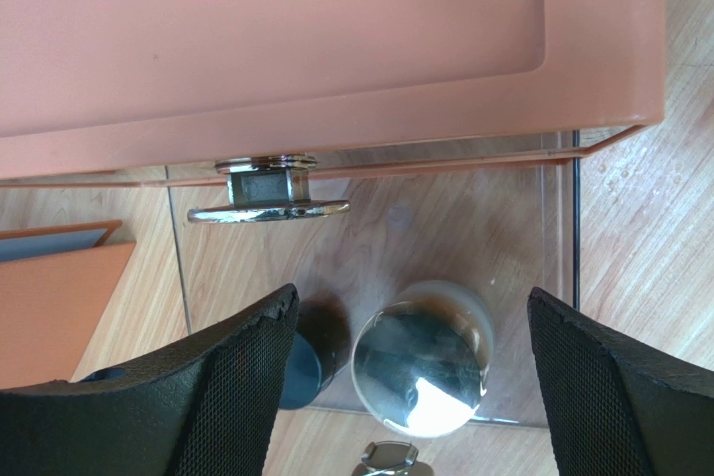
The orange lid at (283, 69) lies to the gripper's left.
